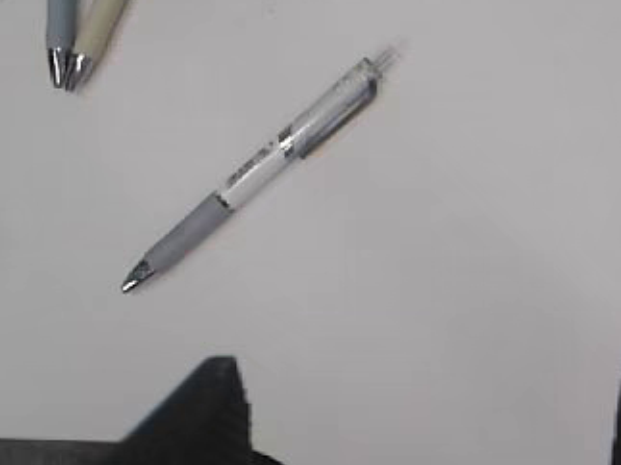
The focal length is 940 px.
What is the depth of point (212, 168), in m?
0.400
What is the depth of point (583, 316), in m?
0.376
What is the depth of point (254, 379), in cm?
38.5
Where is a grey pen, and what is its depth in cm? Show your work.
Position in the image: (356, 89)
Opposite edges: (129, 291), (394, 55)
Size in pixels = sqrt((394 - 129)**2 + (291 - 55)**2) = 355 px
Physical size ~ 14.8 cm
Distance from the camera = focal length * physical size / size in pixels = 940 * 14.8 / 355 = 39.2 cm
